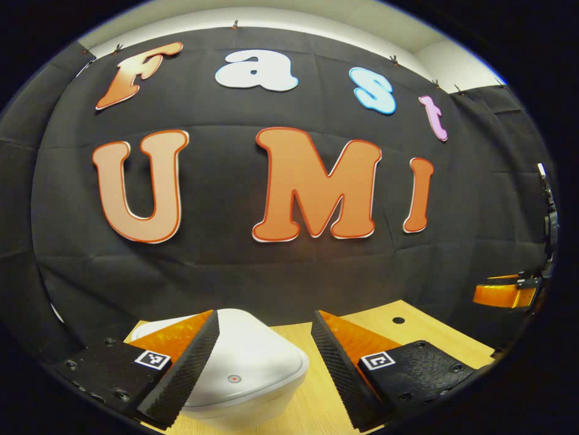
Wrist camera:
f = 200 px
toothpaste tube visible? No.
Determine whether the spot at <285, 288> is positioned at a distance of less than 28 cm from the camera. No.
